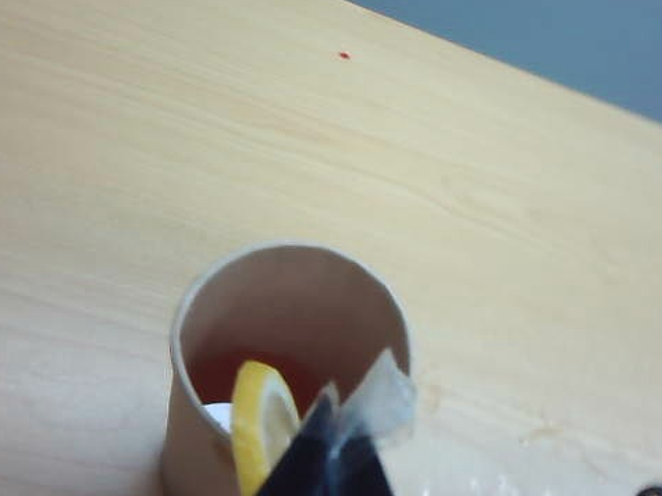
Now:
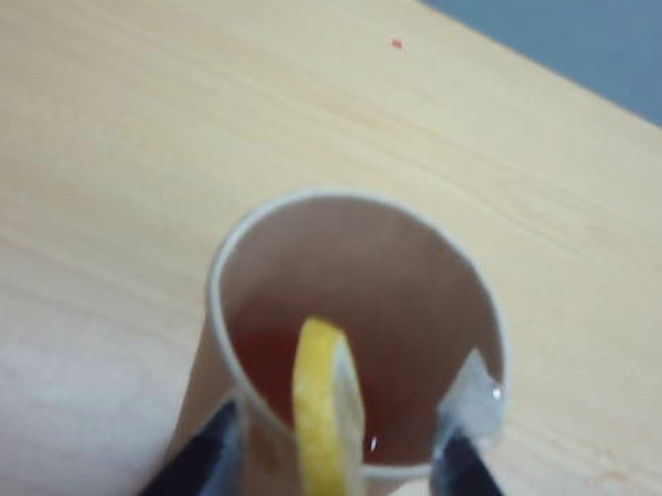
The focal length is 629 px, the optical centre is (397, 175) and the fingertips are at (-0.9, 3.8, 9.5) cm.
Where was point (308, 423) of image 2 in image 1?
[242, 444]
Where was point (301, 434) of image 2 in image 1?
[237, 453]
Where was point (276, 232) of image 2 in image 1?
[226, 282]
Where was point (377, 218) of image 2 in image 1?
[309, 260]
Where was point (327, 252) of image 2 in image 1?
[272, 287]
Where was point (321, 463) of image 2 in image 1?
[254, 470]
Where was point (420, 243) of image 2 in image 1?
[346, 275]
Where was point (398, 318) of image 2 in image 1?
[335, 330]
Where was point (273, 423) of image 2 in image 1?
[228, 436]
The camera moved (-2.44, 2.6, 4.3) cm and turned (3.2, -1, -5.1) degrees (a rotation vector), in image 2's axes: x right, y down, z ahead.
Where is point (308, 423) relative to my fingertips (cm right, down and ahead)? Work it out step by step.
In image 1: (242, 444)
Lens distortion: small
Corrected for the turn = (242, 444) rotated by (-3.2, 1, 5.1) degrees = (224, 470)
Disparity in x = 224 − 308 = -84 px
Pixels from centre = 224 − 397 = -173 px
Depth = (focal length × move right − pixels from centre × move ahead) / disparity = (629 × (-2.44) − (-173) × 4.3) / (-84) = (-1534.76 − (-743.9)) / (-84) = -790.86 / (-84) = 9.4 cm
Right of the camera = (x − centre x) × depth / focal length = (308 − 397) × 9.4 / 629 = -1.3 cm
Down from the camera = (y − centre y) × depth / focal length = (423 − 175) × 9.4 / 629 = 3.7 cm
From the fingertips = (right, down, depth) − fingertips = (-1.3, 3.7, 9.4) − (-0.9, 3.8, 9.5) = (-0.4, -0.1, -0.1) cm
Is that point where the fingertips would close? yes
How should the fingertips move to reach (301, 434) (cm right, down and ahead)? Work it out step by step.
In image 1: (237, 453)
Lens distortion: small
Corrected for the turn = (237, 453) rotated by (-3.2, 1, 5.1) degrees = (218, 479)
Disparity in x = 218 − 301 = -83 px
Pixels from centre = 218 − 397 = -179 px
Depth = (focal length × move right − pixels from centre × move ahead) / disparity = (629 × (-2.44) − (-179) × 4.3) / (-83) = (-1534.76 − (-769.7)) / (-83) = -765.06 / (-83) = 9.2 cm
Right of the camera = (x − centre x) × depth / focal length = (301 − 397) × 9.2 / 629 = -1.4 cm
Down from the camera = (y − centre y) × depth / focal length = (434 − 175) × 9.2 / 629 = 3.8 cm
From the fingertips = (right, down, depth) − fingertips = (-1.4, 3.8, 9.2) − (-0.9, 3.8, 9.5) = (-0.5, 0.0, -0.3) cm
Is that point where the fingertips would close? yes
